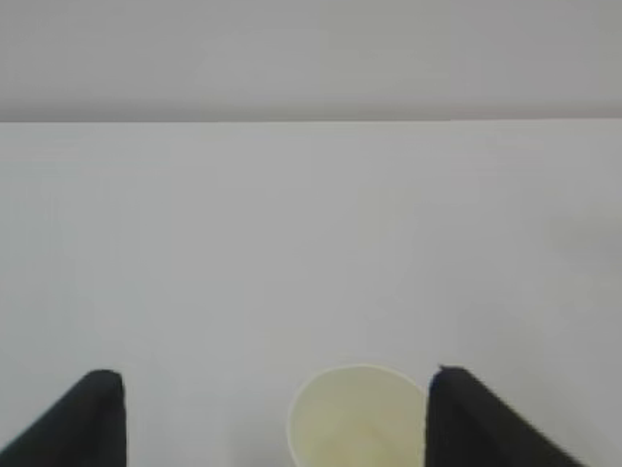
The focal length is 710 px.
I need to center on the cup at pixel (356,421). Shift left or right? Right
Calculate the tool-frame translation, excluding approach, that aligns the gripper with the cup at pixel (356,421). Right: 4.1 cm; down: 13.7 cm
